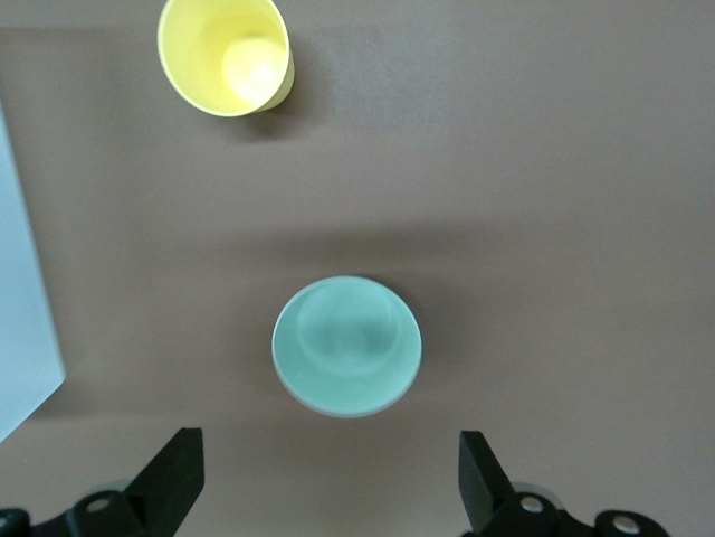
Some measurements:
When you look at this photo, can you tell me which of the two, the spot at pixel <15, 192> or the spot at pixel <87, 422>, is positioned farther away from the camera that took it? The spot at pixel <87, 422>.
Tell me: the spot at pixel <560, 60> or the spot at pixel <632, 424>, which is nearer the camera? The spot at pixel <560, 60>.
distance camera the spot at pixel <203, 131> ~34.4 centimeters.
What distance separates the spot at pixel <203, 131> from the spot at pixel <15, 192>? ~16.7 centimeters.
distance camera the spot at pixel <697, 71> ~32.3 centimeters.
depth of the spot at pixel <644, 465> ~42.7 centimeters.
